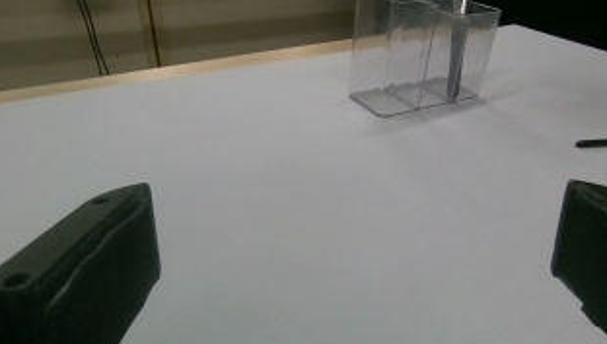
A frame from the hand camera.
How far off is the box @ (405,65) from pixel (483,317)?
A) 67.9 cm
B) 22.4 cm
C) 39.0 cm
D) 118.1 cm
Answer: B) 22.4 cm
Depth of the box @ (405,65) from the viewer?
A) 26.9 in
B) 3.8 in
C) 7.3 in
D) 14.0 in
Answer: D) 14.0 in
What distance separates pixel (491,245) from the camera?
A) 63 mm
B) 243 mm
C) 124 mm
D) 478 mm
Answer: B) 243 mm
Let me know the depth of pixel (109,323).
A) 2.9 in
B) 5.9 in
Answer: A) 2.9 in
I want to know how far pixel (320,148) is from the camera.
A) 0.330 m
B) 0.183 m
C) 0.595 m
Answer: A) 0.330 m
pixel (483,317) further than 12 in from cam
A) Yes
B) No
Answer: B) No
